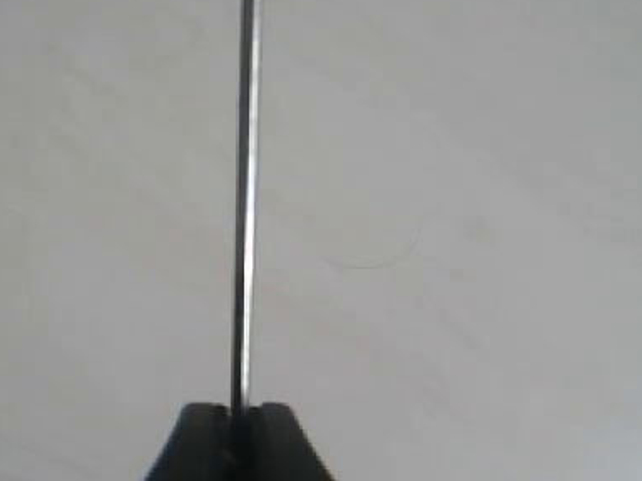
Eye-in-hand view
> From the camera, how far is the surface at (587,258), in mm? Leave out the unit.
372
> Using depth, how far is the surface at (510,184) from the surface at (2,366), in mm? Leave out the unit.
221
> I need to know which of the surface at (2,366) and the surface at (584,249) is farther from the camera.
surface at (584,249)
